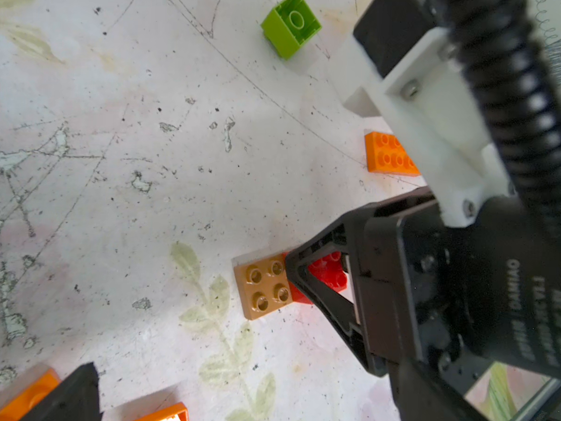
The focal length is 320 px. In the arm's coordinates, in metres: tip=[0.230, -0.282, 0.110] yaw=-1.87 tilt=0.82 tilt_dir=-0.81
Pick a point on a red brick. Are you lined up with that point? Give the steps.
Red brick: at (330, 271)
Spot straight below the gripper: (172, 334)
Error right in the picture ~ 0.089 m
Error up in the picture ~ 0.033 m
Picture right, in the arm's axes = (cos(yaw), sin(yaw)) = (cos(-1.87), sin(-1.87)) = (-0.295, -0.956)
Picture up, in the arm's axes = (-sin(yaw), cos(yaw)) = (0.956, -0.295)
Move = error right * picture right + error up * picture up = 0.089 * (-0.295, -0.956) + 0.033 * (0.956, -0.295) = (0.005, -0.095) m
Target = tip + move = (0.230, -0.282) + (0.005, -0.095) = (0.235, -0.377) m
Distance to move = sqrt(0.005**2 + (-0.095)**2) = 0.095 m
Lined up (within 0.02 m)? 0.095 >= 0.02, so no
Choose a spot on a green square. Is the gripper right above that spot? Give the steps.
Green square: at (290, 22)
Spot straight below the gripper: (172, 334)
Error right in the picture ~ 0.069 m
Error up in the picture ~ 0.199 m
Picture right, in the arm's axes = (cos(yaw), sin(yaw)) = (cos(-1.87), sin(-1.87)) = (-0.295, -0.956)
Picture up, in the arm's axes = (-sin(yaw), cos(yaw)) = (0.956, -0.295)
Move = error right * picture right + error up * picture up = 0.069 * (-0.295, -0.956) + 0.199 * (0.956, -0.295) = (0.170, -0.125) m
Target = tip + move = (0.230, -0.282) + (0.170, -0.125) = (0.400, -0.407) m
Distance to move = sqrt(0.170**2 + (-0.125)**2) = 0.211 m
Lined up (within 0.02 m)? 0.211 >= 0.02, so no
